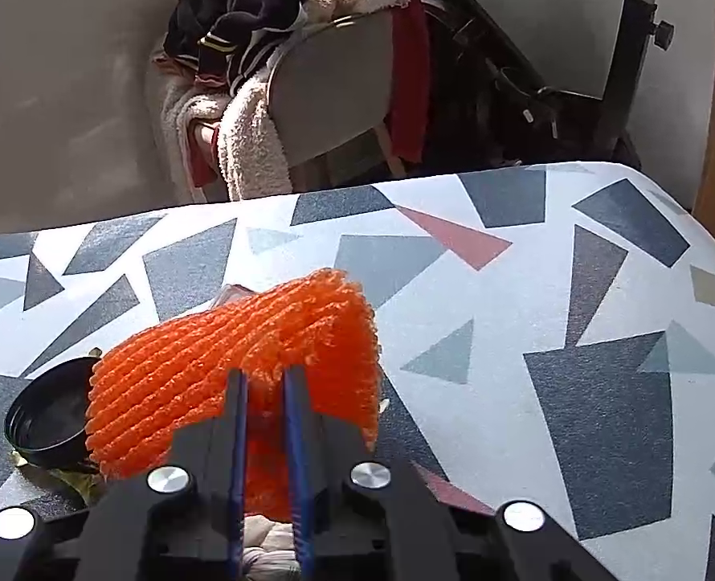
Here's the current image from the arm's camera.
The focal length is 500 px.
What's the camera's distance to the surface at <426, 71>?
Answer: ~0.911 m
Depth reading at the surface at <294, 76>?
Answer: ~0.764 m
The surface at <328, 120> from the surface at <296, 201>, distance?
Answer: ~0.389 m
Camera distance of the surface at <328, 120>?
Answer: ~0.865 m
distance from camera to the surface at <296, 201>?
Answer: ~0.539 m
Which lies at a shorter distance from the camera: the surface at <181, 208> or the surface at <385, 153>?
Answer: The surface at <181, 208>
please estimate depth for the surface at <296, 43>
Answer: ~0.739 m
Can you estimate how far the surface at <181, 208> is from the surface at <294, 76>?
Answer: ~0.348 m
